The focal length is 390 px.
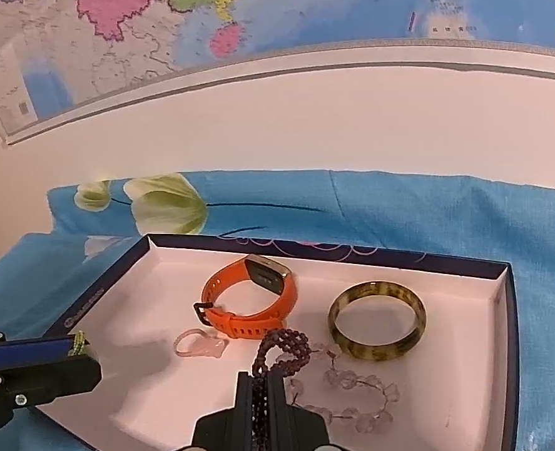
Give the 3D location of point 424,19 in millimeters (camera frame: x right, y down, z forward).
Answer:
(109, -157, 243)

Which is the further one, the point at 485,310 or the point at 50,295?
the point at 50,295

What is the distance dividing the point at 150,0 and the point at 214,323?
0.31m

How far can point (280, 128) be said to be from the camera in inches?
13.65

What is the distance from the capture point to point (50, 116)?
0.48 metres

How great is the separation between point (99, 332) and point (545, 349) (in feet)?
1.04

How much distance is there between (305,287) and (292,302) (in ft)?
0.07

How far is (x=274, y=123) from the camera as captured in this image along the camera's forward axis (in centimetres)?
34.7

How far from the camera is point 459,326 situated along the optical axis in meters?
0.21

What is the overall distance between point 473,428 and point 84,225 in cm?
53.7

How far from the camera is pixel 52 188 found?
570mm

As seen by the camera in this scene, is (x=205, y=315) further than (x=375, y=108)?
No

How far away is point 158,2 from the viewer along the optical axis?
320mm

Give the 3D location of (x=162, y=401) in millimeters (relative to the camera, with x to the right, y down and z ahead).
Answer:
(-70, 105, 208)

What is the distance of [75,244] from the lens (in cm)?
43.0

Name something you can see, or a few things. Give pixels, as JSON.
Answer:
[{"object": "clear bead bracelet", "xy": [354, 397]}, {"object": "mottled bangle", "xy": [377, 328]}, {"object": "orange watch", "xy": [248, 303]}, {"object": "dark purple beaded bracelet", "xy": [276, 356]}]

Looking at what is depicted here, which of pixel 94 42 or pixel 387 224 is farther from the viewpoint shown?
pixel 94 42

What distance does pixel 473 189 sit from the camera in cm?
27.8
